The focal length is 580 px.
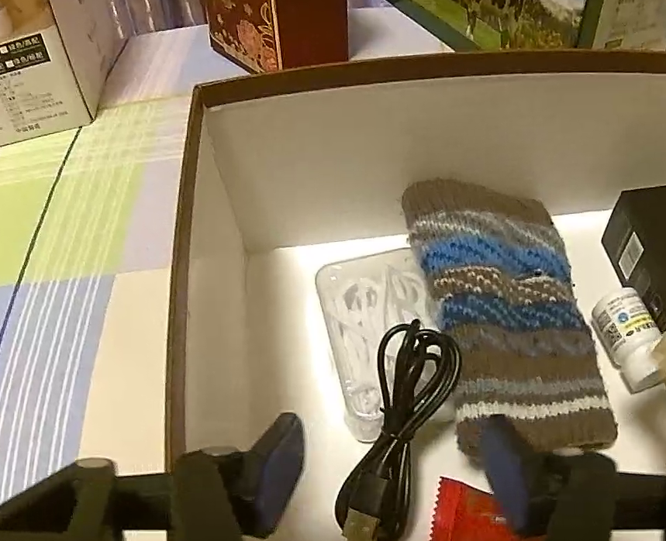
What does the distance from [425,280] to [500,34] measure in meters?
0.225

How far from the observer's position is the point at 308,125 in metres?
0.257

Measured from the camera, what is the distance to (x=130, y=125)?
40.9cm

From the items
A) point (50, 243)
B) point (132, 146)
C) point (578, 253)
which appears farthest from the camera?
point (132, 146)

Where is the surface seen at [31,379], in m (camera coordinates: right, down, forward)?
(-0.169, 0.058, 0.287)

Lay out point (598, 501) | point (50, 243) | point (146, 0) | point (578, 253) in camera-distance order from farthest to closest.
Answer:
point (146, 0) > point (50, 243) > point (578, 253) > point (598, 501)

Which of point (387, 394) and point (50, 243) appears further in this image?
point (50, 243)

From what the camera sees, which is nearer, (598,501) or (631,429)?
(598,501)

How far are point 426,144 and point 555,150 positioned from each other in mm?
70

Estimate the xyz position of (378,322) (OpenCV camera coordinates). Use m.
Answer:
(0.021, 0.024, 0.266)

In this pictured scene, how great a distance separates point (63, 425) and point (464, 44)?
0.383 metres

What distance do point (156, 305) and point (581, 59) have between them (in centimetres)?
25.2

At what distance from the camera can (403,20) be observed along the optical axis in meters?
0.472

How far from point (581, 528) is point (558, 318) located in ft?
0.638

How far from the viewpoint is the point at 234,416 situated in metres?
0.220

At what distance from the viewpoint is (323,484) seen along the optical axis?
24.4 centimetres

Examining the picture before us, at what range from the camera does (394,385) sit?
225 mm

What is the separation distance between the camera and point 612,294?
10.34 inches

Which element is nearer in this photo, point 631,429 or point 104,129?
point 631,429

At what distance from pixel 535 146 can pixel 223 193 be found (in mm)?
156

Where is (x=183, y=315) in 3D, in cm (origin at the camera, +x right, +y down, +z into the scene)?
(-4.6, 1.4, 17.5)

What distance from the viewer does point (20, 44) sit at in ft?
1.127

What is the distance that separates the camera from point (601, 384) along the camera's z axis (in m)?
0.241
